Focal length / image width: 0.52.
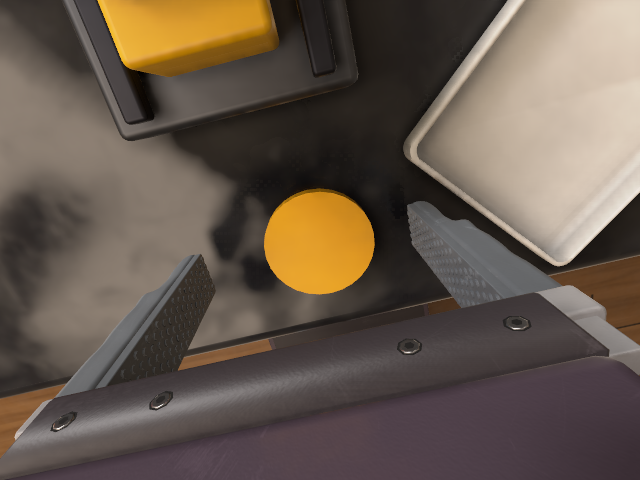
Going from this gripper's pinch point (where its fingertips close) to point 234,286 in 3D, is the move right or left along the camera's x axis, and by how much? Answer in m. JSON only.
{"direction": "left", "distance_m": 0.047}

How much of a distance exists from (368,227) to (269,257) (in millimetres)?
60

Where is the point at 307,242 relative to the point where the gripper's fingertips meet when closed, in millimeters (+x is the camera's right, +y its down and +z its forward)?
(-1, -4, 13)

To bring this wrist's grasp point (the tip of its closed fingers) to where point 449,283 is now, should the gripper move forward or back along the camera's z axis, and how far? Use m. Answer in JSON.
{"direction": "back", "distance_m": 0.051}

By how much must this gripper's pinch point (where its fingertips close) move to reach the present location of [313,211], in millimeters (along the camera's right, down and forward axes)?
(3, -21, 6)

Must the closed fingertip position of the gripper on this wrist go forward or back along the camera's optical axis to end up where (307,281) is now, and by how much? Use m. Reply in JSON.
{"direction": "forward", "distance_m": 0.022}

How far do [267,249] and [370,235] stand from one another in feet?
0.197

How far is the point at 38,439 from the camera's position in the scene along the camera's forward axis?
0.220ft

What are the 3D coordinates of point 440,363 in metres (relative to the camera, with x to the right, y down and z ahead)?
(0.021, 0.022, 0.061)

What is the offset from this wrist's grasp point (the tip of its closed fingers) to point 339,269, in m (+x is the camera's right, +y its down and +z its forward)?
(0.018, 0.013, 0.020)

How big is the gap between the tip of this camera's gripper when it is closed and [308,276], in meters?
0.027

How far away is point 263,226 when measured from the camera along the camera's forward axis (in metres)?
0.202

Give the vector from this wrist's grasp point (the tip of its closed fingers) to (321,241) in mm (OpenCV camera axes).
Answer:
(7, -4, 13)

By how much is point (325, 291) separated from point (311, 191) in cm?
6.2

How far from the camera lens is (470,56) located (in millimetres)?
165

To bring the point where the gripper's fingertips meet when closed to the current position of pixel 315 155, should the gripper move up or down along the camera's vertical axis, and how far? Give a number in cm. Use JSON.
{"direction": "up", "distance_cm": 5.1}

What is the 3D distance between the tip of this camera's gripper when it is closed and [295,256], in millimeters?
18

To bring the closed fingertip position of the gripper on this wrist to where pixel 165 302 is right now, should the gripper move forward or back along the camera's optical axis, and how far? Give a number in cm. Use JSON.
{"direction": "back", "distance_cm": 4.8}

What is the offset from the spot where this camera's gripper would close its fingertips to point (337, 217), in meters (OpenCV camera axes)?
(0.016, -0.018, 0.008)

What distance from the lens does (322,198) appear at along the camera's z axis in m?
0.189
